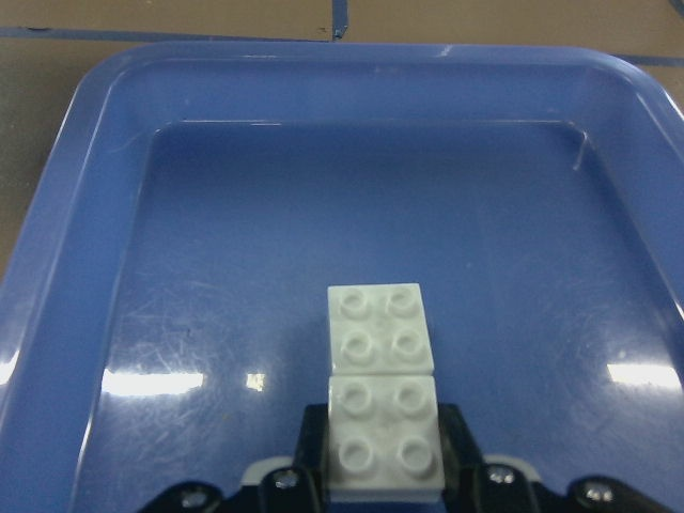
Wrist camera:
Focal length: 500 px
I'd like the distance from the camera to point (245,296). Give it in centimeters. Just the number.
19.0
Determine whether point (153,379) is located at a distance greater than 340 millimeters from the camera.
Nope.
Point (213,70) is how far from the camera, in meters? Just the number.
0.231
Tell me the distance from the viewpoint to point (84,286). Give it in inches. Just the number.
6.8
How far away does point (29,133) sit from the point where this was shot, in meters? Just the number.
0.238
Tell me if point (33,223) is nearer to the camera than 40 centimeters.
Yep.
